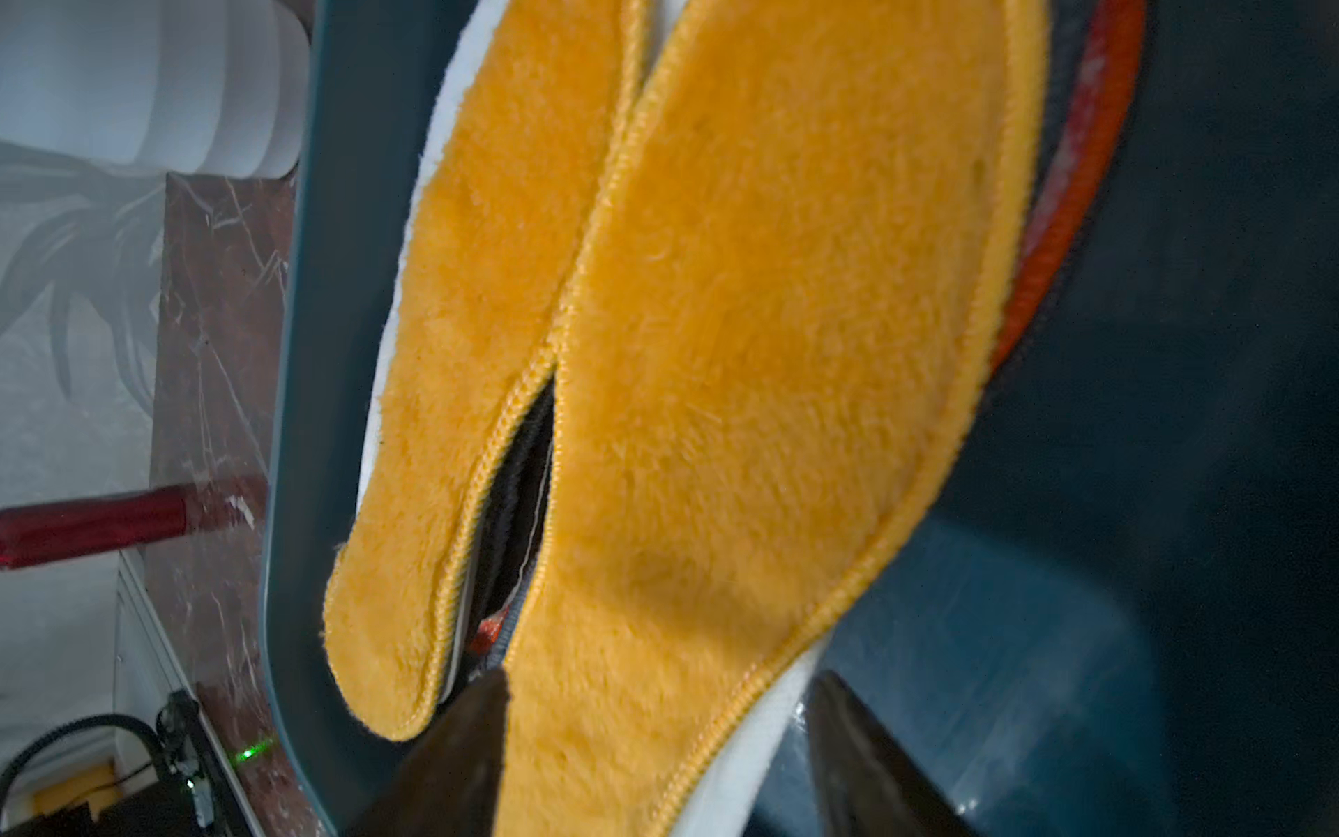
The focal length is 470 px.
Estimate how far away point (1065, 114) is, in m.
0.082
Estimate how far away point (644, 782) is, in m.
0.108
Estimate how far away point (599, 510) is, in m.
0.104
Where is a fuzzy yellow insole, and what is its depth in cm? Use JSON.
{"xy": [788, 289], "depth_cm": 8.1}
